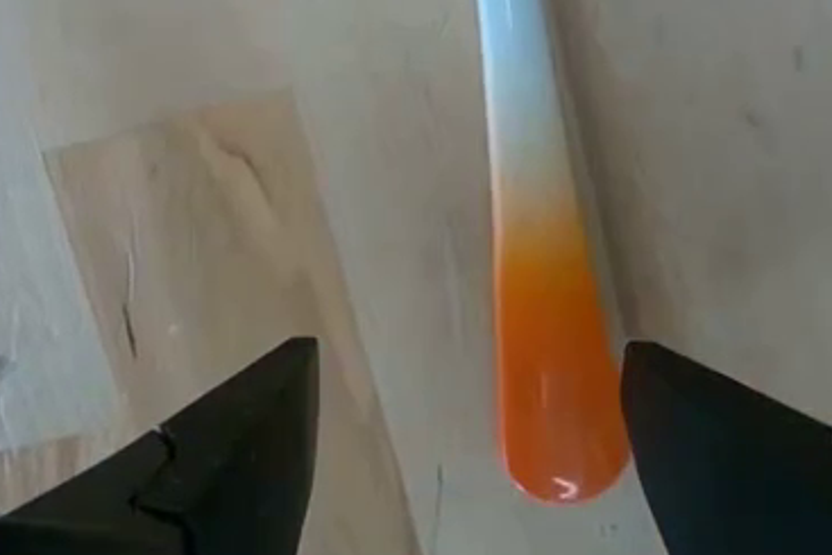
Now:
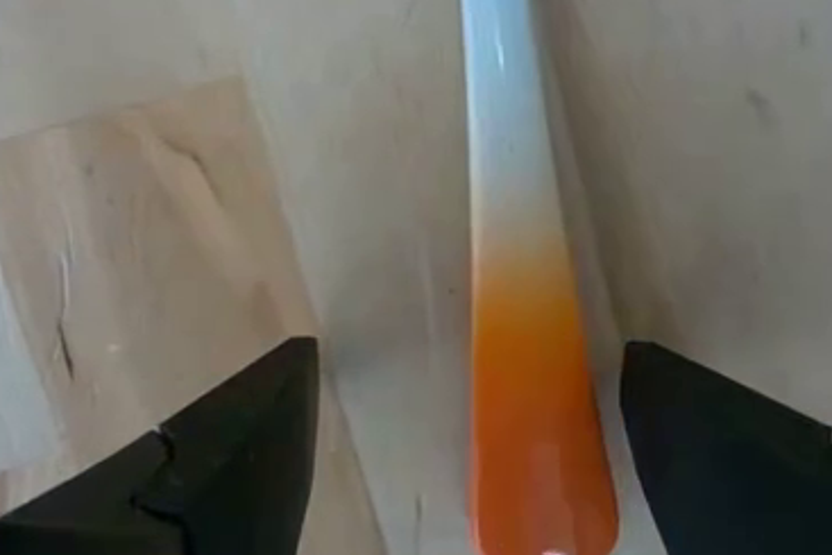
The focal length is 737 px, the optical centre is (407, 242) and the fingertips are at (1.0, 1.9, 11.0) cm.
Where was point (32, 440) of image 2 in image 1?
[99, 408]
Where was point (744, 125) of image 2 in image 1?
[741, 138]
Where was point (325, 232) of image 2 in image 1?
[360, 224]
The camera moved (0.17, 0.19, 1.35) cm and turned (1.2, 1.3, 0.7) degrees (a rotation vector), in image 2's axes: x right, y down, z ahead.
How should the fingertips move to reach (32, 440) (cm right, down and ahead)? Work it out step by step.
In image 1: (99, 408)
Lens distortion: small
Corrected for the turn = (99, 408) rotated by (-1.2, -1.3, -0.7) degrees = (80, 430)
Parallax in x = 80 − 32 = 48 px
Pixels from centre = 80 − 407 = -327 px
Depth = (focal length × move right − pixels from centre × move ahead) / parallax = (737 × 0.17 − (-327) × 1.35) / 48 = (125.29 − (-441.45)) / 48 = 566.74 / 48 = 11.8 cm
Right of the camera = (x − centre x) × depth / focal length = (32 − 407) × 11.8 / 737 = -6.0 cm
Down from the camera = (y − centre y) × depth / focal length = (440 − 242) × 11.8 / 737 = 3.2 cm
Offset = (right, down, depth) − fingertips = (-6.0, 3.2, 11.8) − (1.0, 1.9, 11.0) = (-7.0, 1.3, 0.8) cm
Between the fingers? no
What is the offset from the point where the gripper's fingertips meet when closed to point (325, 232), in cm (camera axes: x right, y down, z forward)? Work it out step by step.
In image 1: (360, 224)
Lens distortion: small
Corrected for the turn = (360, 224) rotated by (-1.2, -1.3, -0.7) degrees = (343, 240)
Parallax in x = 343 − 325 = 18 px
Pixels from centre = 343 − 407 = -64 px
Depth = (focal length × move right − pixels from centre × move ahead) / parallax = (737 × 0.17 − (-64) × 1.35) / 18 = (125.29 − (-86.4)) / 18 = 211.69 / 18 = 11.8 cm
Right of the camera = (x − centre x) × depth / focal length = (325 − 407) × 11.8 / 737 = -1.3 cm
Down from the camera = (y − centre y) × depth / focal length = (232 − 242) × 11.8 / 737 = -0.2 cm
Offset = (right, down, depth) − fingertips = (-1.3, -0.2, 11.8) − (1.0, 1.9, 11.0) = (-2.3, -2.1, 0.8) cm
Between the fingers? maybe
